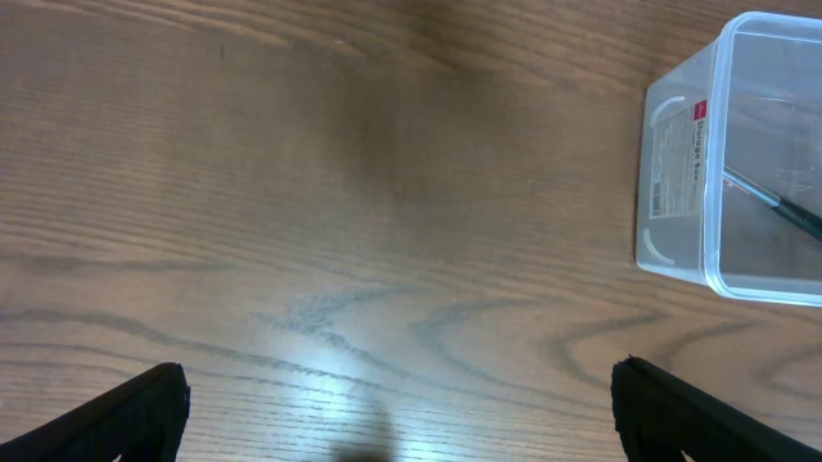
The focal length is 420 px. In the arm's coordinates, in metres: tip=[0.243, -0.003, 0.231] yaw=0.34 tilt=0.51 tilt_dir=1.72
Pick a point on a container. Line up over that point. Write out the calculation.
Container: pixel (752, 121)
Where the gripper would land: (379, 286)
Gap right in the image ≈ 0.335 m
Gap up in the image ≈ 0.149 m
Image right, in the arm's axes = (cos(yaw), sin(yaw)) = (cos(0.34), sin(0.34)) = (0.943, 0.333)
Image up, in the arm's axes = (-sin(yaw), cos(yaw)) = (-0.333, 0.943)
Move = gap right × image right + gap up × image up = 0.335 × (0.943, 0.333) + 0.149 × (-0.333, 0.943) = (0.266, 0.252) m
Target = tip + move = (0.243, -0.003) + (0.266, 0.252) = (0.509, 0.249) m
Distance to move = √(0.266² + 0.252²) = 0.366 m
Lined up to begin with (within 0.02 m)? 0.366 ≥ 0.02, so no
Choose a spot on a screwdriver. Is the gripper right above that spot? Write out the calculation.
Screwdriver: pixel (789, 211)
Where the gripper would land: (379, 286)
Gap right in the image ≈ 0.367 m
Gap up in the image ≈ 0.067 m
Image right, in the arm's axes = (cos(yaw), sin(yaw)) = (cos(0.34), sin(0.34)) = (0.943, 0.333)
Image up, in the arm's axes = (-sin(yaw), cos(yaw)) = (-0.333, 0.943)
Move = gap right × image right + gap up × image up = 0.367 × (0.943, 0.333) + 0.067 × (-0.333, 0.943) = (0.324, 0.185) m
Target = tip + move = (0.243, -0.003) + (0.324, 0.185) = (0.567, 0.182) m
Distance to move = √(0.324² + 0.185²) = 0.373 m
Lined up (within 0.02 m)? 0.373 ≥ 0.02, so no
